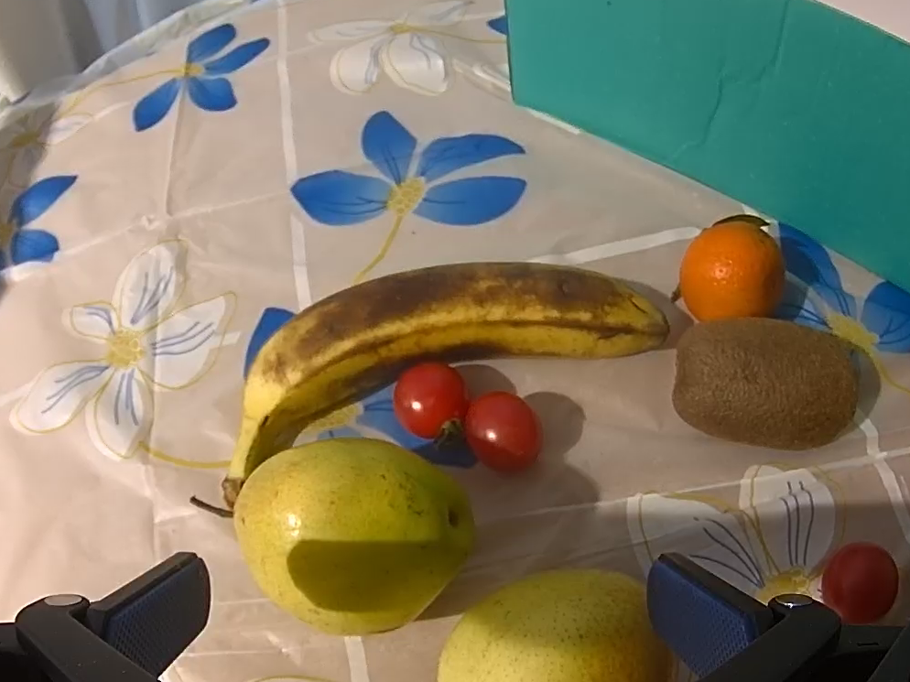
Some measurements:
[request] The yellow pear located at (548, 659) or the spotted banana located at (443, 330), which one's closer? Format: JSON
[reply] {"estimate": "yellow pear"}
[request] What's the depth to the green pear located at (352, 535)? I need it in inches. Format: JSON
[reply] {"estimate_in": 6.8}
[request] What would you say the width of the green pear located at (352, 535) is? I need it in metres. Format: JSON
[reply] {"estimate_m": 0.063}
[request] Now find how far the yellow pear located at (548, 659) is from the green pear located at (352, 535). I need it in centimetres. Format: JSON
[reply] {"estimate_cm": 5.9}
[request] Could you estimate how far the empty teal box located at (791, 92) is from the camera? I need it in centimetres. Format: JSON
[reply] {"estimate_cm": 22.2}
